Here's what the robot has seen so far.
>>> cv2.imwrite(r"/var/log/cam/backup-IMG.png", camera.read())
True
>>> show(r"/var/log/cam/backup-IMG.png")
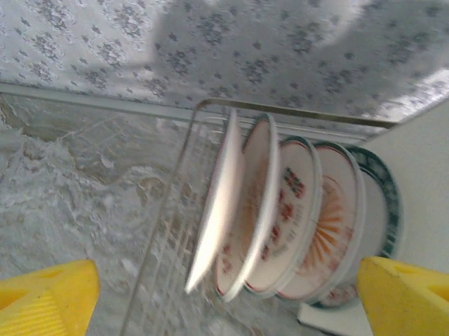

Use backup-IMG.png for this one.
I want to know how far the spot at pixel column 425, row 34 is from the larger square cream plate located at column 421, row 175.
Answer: 0.167 m
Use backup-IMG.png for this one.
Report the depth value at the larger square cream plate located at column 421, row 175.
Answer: 0.246 m
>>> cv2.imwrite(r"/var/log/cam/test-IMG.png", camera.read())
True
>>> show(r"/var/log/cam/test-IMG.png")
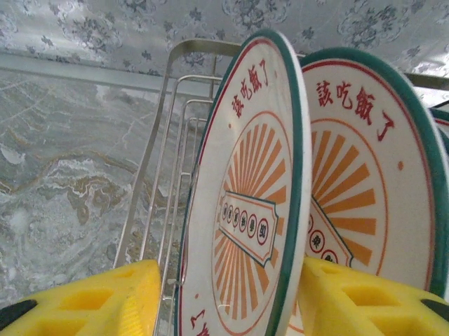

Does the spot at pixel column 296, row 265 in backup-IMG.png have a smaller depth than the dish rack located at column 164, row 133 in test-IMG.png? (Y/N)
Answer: Y
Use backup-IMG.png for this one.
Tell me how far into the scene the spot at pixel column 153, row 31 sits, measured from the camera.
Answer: 0.370 m
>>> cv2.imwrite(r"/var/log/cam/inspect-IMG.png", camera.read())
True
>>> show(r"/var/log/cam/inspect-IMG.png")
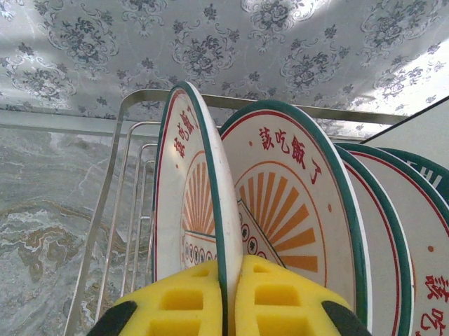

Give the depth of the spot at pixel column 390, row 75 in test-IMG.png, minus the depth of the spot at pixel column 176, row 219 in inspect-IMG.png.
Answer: -0.067 m
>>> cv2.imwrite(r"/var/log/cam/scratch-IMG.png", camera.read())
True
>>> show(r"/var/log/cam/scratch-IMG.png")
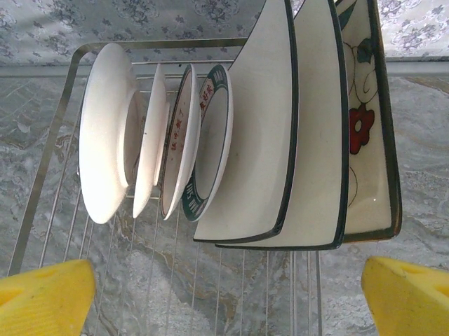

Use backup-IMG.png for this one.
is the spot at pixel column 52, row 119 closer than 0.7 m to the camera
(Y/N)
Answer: Y
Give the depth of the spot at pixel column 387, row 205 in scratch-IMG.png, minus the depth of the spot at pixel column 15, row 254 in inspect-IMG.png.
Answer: -0.083 m
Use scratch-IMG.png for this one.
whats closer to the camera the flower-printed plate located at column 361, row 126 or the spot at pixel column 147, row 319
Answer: The flower-printed plate located at column 361, row 126
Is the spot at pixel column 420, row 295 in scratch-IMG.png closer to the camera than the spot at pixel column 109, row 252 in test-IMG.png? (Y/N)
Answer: Y
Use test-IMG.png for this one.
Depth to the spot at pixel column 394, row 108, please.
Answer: 0.102 m
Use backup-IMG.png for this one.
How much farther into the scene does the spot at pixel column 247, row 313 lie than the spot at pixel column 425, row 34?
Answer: 0.058 m
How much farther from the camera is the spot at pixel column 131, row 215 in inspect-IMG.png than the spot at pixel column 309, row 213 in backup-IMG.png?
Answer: 0.039 m
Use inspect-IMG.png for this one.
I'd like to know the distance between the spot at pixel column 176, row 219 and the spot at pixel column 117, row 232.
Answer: 0.132 m
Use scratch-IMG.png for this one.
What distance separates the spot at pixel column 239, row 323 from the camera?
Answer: 0.342 m
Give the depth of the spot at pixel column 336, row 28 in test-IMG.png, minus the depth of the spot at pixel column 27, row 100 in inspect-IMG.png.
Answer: -0.054 m
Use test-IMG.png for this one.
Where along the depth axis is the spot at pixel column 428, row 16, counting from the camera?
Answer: 0.253 m
